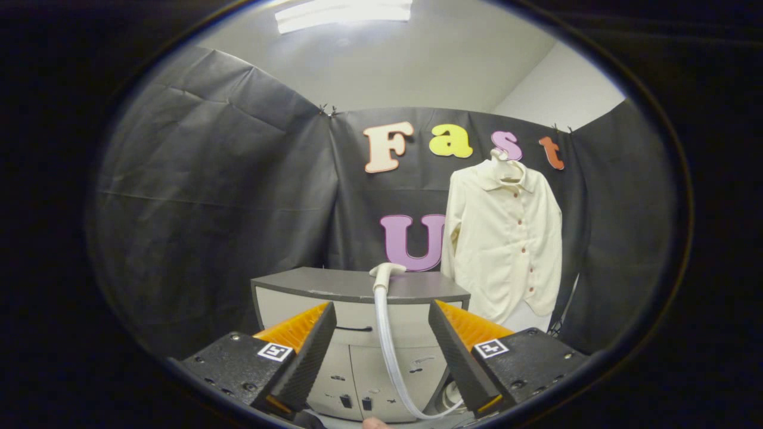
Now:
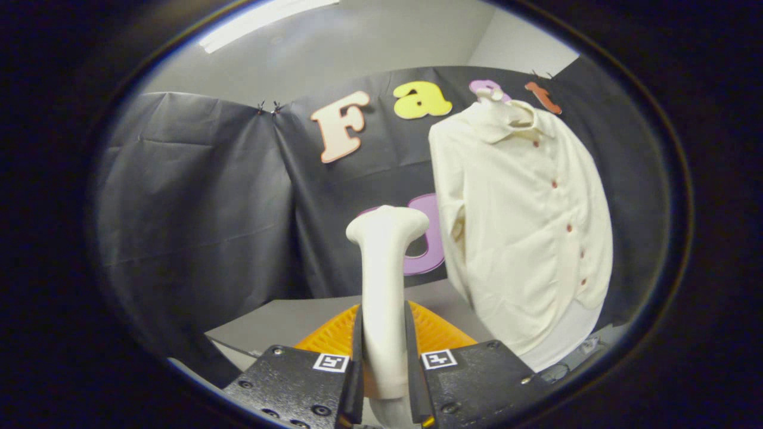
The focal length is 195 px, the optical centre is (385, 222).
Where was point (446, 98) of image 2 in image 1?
[470, 144]
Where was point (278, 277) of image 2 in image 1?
[310, 250]
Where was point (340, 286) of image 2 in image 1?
[353, 267]
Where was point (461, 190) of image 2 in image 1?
[461, 214]
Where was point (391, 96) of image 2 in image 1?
[429, 132]
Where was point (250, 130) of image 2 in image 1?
[312, 127]
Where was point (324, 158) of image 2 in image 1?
[367, 169]
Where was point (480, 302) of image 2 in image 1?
[459, 279]
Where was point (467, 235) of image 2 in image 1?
[458, 239]
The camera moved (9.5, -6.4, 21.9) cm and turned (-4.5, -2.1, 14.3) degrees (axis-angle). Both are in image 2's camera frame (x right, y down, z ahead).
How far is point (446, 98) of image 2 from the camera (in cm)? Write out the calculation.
In image 1: (470, 144)
Lens distortion: too large to triangulate
Depth ≈ 63.8 cm
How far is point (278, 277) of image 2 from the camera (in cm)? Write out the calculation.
In image 1: (310, 250)
Lens distortion: too large to triangulate
Depth ≈ 51.3 cm
